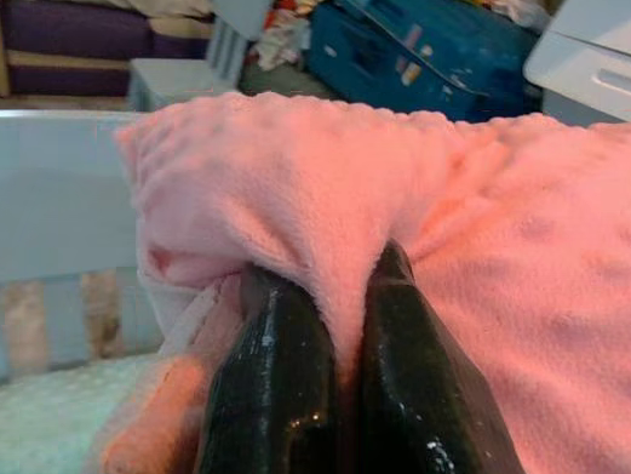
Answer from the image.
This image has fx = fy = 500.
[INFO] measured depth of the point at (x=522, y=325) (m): 0.09
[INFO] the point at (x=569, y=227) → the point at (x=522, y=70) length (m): 0.84
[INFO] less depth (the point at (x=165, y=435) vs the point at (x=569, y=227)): point at (x=165, y=435)
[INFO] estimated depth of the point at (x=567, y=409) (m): 0.08
